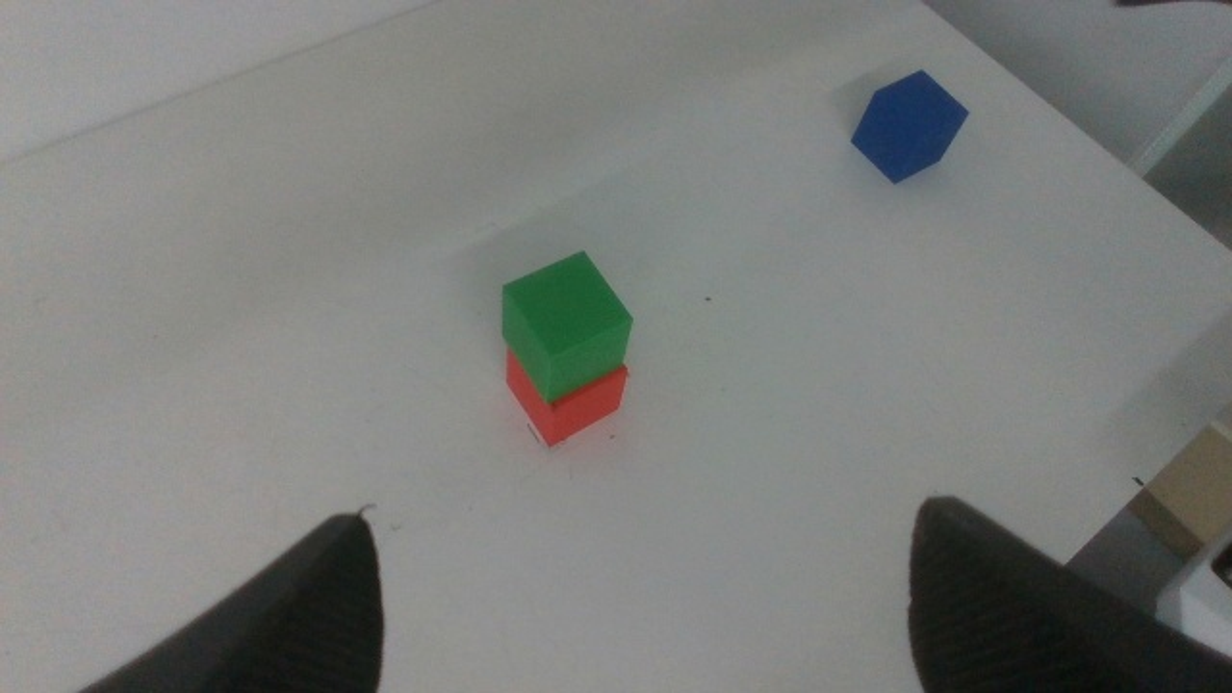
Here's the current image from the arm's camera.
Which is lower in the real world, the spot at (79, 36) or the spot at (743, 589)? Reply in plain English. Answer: The spot at (743, 589) is lower.
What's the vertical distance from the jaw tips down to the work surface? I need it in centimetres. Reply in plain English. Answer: The tips are 35.5 centimeters up.
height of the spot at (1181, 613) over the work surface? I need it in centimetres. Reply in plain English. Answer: It's 3.6 centimeters up.
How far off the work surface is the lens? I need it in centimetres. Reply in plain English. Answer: The camera is at 47.2 centimeters.
